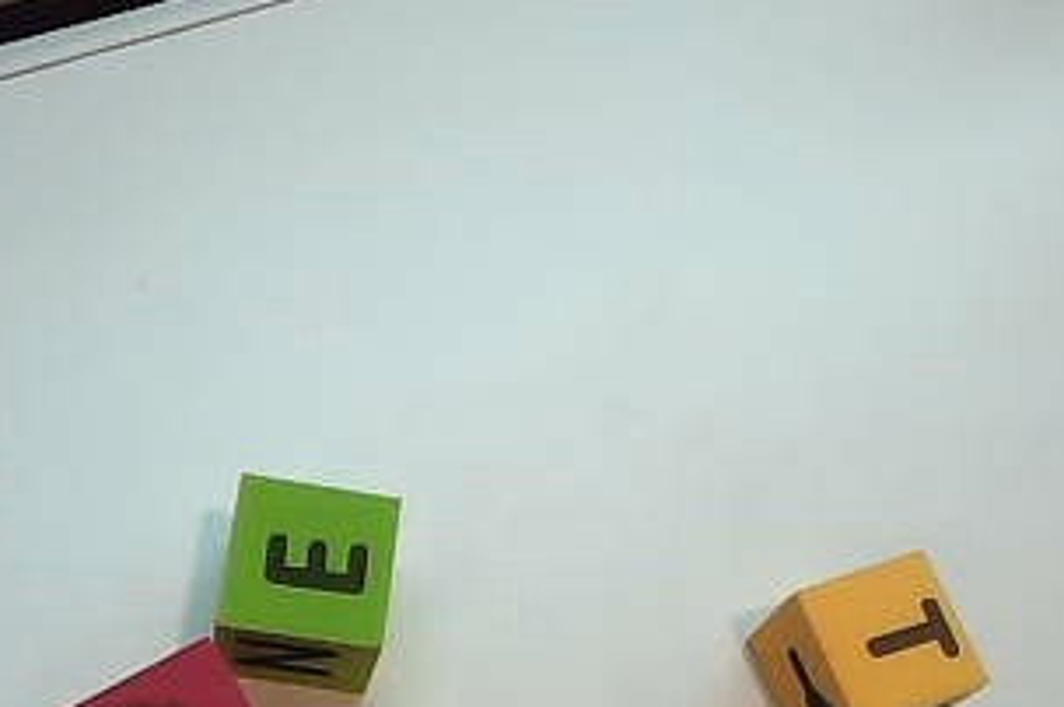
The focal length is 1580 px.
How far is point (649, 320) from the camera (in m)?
0.609
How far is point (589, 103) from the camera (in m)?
0.644
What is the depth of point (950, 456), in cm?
61.4
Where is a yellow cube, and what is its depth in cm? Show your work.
Location: (862, 652)
Edge pixels: (774, 698), (952, 609)
Span in the image = sqrt((952 - 774)^2 + (698 - 609)^2) = 199 px
Real span: about 6.7 cm
Depth = focal length * real span / span in the image = 1580 * 6.7 / 199 = 53.2 cm
